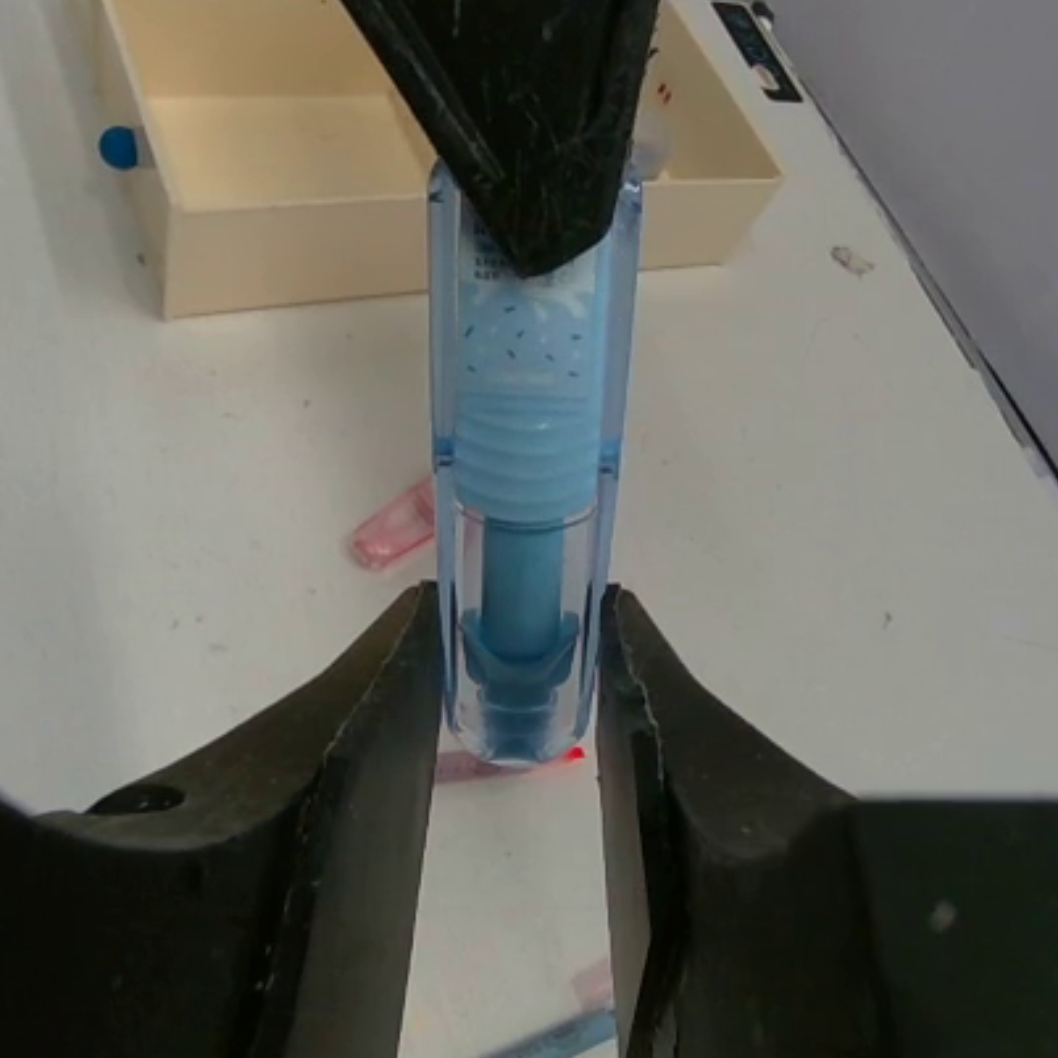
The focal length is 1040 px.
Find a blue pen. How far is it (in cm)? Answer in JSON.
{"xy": [525, 351], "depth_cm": 12.9}
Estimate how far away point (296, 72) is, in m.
0.557
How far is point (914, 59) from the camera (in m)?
0.725
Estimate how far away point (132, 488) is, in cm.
42.3
